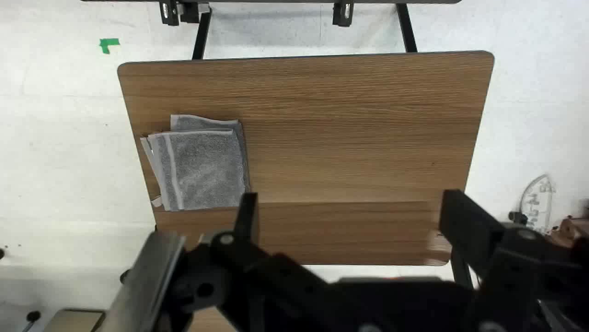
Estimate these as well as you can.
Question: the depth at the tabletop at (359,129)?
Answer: Approx. 59.2 cm.

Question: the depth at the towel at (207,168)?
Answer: Approx. 60.3 cm.

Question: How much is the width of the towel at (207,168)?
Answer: Approx. 16.8 cm.

